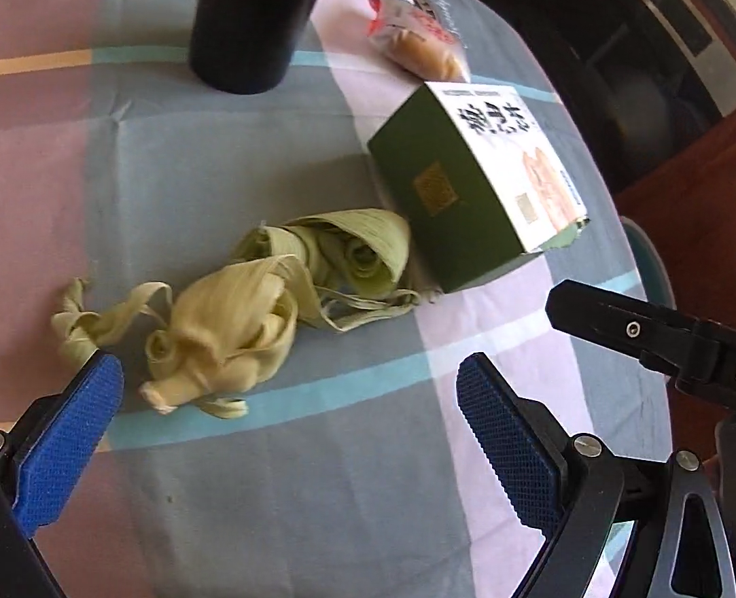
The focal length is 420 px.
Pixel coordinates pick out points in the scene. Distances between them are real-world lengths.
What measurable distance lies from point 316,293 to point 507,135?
131 millimetres

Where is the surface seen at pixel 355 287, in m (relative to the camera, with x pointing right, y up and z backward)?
(-0.005, 0.005, -0.173)

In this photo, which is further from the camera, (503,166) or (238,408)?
(503,166)

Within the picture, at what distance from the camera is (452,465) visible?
0.21 m

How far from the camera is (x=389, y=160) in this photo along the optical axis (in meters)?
0.22

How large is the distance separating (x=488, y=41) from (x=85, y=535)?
50.3 cm

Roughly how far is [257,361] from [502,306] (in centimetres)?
16.9

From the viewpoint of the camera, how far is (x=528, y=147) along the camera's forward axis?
212mm

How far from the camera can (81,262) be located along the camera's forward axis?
0.15 meters

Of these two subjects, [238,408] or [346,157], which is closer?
[238,408]

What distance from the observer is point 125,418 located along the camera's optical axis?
14.3cm

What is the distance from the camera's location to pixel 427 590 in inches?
7.15

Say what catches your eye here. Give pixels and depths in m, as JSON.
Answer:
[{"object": "checked tablecloth", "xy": [26, 181], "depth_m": 0.141}, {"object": "bagged bun", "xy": [418, 35], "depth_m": 0.255}, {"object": "torn green-and-white pastry box", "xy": [475, 181], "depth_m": 0.184}]

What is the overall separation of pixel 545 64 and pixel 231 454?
0.96m

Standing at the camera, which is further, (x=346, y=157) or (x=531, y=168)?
(x=346, y=157)

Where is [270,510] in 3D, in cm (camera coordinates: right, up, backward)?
(-3.7, -9.3, -16.1)

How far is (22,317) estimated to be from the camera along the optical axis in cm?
13.0

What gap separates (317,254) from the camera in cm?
16.8
